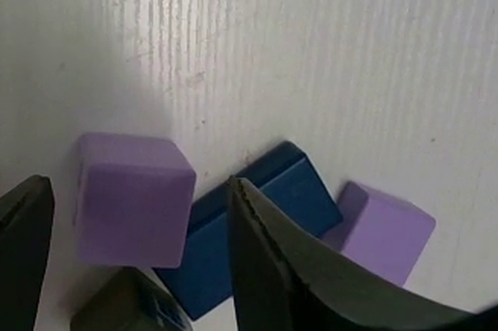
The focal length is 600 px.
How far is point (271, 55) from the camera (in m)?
0.188
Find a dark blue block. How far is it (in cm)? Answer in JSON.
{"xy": [286, 176], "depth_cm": 18.5}
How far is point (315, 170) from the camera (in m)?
0.187
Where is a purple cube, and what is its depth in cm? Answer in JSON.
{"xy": [137, 189], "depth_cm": 15.9}
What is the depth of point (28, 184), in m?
0.136
